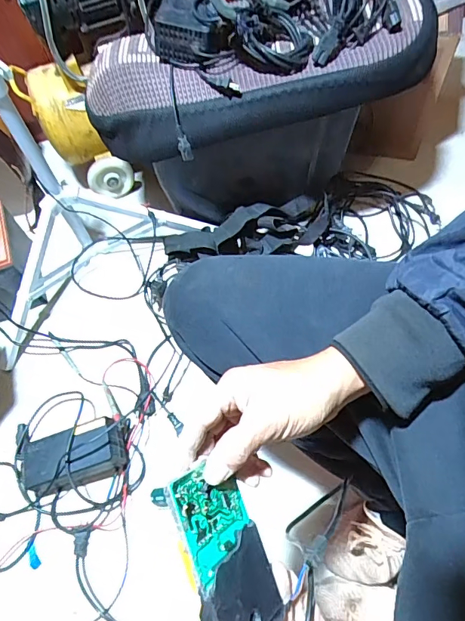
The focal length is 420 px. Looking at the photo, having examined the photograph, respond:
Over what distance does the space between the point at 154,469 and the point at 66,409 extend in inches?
8.15

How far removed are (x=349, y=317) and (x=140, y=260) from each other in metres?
0.67

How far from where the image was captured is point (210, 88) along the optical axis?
2.231 feet

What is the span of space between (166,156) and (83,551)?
0.69 metres

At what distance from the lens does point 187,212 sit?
958 mm

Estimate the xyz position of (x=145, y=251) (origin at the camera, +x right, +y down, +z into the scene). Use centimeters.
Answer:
(-20.2, -13.7, 97.7)

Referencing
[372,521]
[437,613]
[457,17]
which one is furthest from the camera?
[457,17]

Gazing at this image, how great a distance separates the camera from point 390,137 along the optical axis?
40.34 inches

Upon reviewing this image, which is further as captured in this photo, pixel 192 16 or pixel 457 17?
pixel 457 17

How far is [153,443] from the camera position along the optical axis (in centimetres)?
77.3

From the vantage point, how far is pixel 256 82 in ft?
2.27

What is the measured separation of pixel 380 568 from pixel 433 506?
1.111 ft

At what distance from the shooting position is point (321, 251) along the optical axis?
928 millimetres

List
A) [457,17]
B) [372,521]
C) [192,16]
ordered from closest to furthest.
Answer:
1. [372,521]
2. [192,16]
3. [457,17]

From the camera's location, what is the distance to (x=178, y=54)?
2.228 ft

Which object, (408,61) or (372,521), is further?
(408,61)

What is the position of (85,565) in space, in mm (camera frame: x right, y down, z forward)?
(-237, 412, 682)

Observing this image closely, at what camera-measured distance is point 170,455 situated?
2.467 feet

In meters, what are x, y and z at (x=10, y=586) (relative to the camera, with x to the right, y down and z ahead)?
(-0.356, 0.444, 0.679)

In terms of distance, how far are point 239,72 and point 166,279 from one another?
424 millimetres

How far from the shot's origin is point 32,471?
0.71 m

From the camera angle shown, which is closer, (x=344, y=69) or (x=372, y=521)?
(x=372, y=521)

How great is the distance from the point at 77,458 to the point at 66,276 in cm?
40.3
